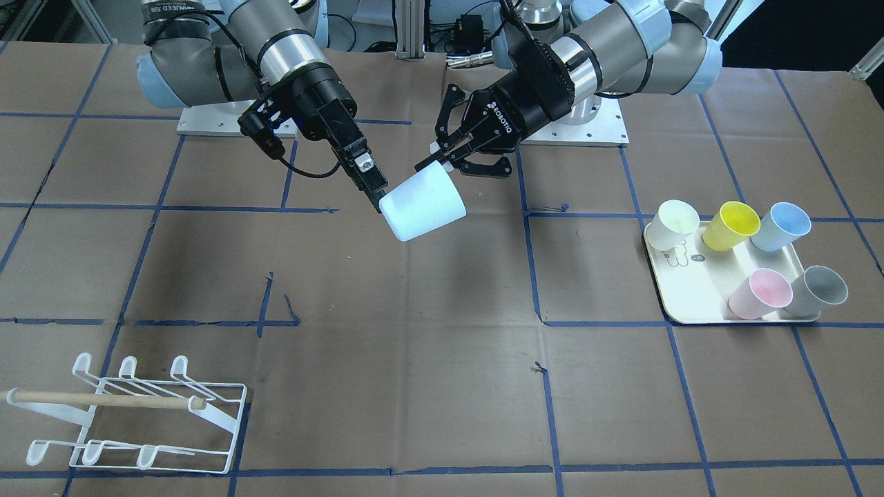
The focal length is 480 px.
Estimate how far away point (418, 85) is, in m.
1.149
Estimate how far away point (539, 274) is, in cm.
91.3
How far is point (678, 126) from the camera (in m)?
1.128
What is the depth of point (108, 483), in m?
0.708
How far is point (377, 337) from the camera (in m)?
0.835
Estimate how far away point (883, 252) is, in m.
0.981
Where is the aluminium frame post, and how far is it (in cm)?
(410, 14), 109.2 cm
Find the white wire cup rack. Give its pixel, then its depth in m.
(176, 424), 0.749 m
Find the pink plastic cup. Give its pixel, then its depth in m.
(765, 291), 0.873 m
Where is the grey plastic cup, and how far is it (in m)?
(817, 286), 0.878 m
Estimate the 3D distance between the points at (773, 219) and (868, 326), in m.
0.258
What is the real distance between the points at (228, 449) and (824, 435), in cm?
95.8
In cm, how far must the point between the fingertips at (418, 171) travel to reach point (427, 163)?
1.5
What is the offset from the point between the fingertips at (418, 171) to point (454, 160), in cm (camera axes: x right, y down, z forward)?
4.3, -1.1, -1.1
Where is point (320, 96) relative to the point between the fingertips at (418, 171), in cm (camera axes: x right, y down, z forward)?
-11.0, -8.1, -2.5
